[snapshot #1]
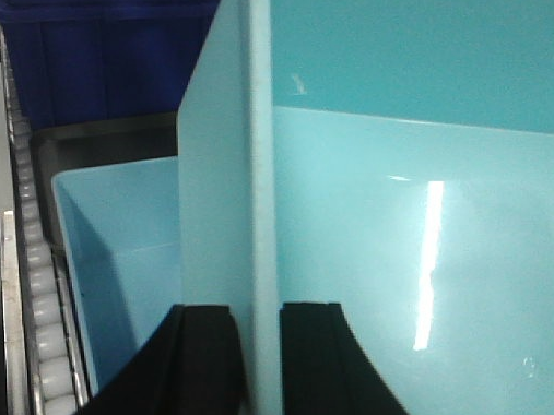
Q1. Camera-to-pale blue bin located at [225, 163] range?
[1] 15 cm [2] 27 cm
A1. [1]

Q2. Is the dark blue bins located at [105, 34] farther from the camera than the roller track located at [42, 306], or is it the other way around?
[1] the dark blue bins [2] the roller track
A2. [1]

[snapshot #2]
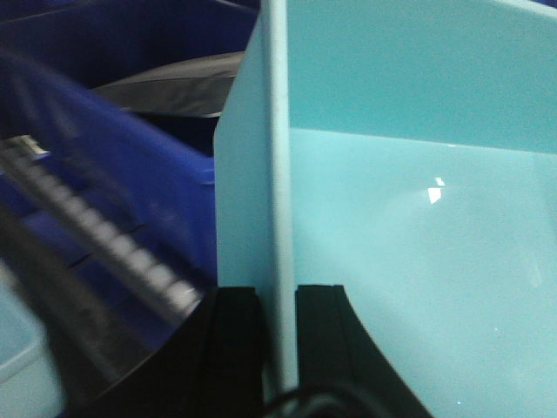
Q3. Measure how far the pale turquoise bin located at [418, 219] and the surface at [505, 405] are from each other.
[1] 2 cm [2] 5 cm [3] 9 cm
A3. [3]

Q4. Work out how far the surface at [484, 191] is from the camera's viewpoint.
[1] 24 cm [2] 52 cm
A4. [1]

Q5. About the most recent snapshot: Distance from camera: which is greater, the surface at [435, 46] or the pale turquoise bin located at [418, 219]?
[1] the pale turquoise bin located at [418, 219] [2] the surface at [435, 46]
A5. [1]

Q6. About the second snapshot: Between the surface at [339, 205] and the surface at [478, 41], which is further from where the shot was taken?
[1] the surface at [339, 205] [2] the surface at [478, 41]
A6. [1]

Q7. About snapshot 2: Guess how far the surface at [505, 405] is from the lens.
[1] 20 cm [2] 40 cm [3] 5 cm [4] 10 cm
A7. [1]

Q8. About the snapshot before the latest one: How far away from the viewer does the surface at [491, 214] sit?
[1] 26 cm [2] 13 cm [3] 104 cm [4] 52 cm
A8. [1]

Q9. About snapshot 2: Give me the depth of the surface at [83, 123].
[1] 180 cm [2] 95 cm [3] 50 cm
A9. [3]

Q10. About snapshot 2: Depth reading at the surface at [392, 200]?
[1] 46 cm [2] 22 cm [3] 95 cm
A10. [2]

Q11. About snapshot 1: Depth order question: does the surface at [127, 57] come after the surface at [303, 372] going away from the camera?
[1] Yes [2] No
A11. [1]

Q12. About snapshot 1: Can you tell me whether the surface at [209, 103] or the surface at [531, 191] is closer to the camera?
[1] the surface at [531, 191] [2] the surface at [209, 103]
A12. [2]

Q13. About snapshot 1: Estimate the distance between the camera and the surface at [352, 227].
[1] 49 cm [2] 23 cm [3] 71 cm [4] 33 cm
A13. [2]

